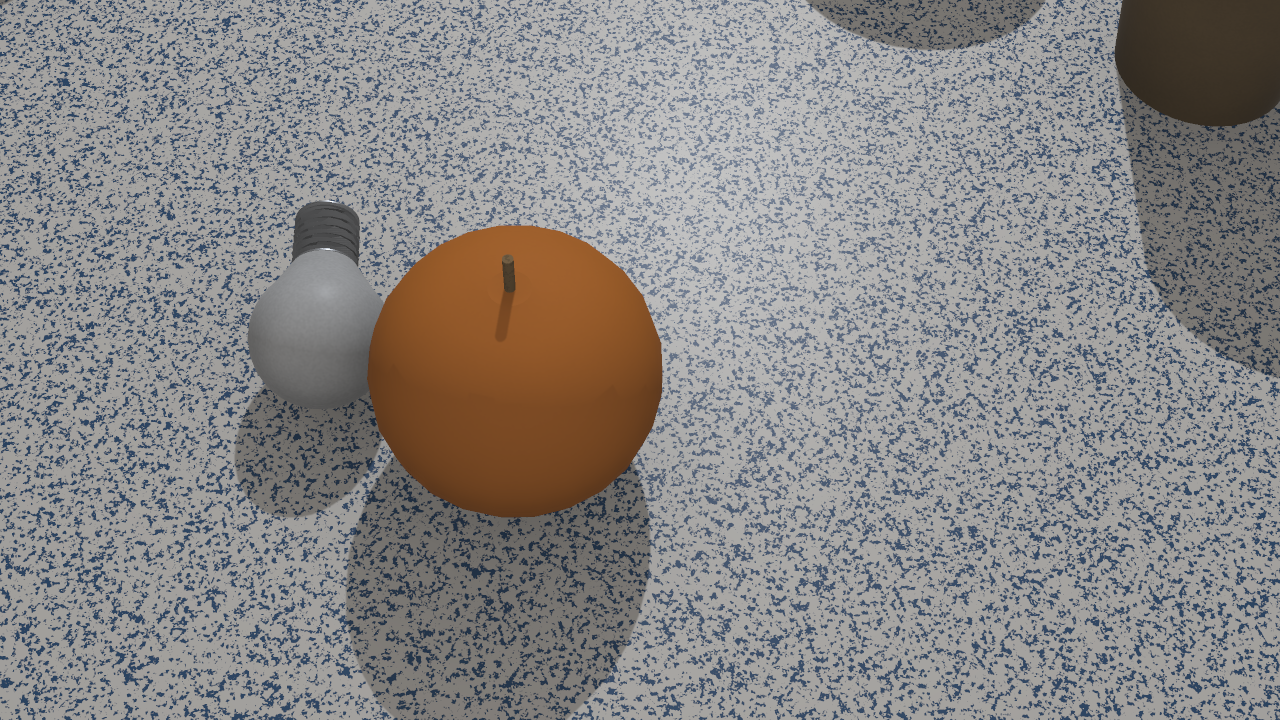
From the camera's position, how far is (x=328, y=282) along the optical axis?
1.339 feet

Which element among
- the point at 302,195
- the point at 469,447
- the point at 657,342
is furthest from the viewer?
the point at 302,195

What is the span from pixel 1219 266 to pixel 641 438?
0.176 metres

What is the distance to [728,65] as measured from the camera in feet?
1.641

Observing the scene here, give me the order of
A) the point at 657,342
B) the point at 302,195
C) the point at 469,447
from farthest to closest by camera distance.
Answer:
the point at 302,195, the point at 657,342, the point at 469,447

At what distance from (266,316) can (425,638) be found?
8.5cm

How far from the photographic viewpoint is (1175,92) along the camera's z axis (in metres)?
0.482

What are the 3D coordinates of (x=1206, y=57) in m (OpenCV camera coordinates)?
(0.155, -0.083, 0.465)

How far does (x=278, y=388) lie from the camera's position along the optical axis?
0.410 m

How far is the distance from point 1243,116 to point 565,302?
8.97 inches

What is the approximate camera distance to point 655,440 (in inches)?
16.69

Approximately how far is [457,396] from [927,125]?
0.188 m

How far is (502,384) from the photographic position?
1.193 ft

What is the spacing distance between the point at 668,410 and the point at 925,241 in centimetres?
9.0

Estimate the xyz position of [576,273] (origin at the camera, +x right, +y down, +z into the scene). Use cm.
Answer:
(-1.4, -1.9, 37.7)

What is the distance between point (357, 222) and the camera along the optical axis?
43.8cm

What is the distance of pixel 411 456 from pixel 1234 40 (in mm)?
248

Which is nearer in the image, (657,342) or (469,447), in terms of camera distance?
(469,447)

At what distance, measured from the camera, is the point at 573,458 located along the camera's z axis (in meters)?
0.373

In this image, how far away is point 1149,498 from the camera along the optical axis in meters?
0.416

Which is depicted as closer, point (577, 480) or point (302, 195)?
point (577, 480)

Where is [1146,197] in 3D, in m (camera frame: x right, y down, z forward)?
(0.140, -0.045, 0.473)
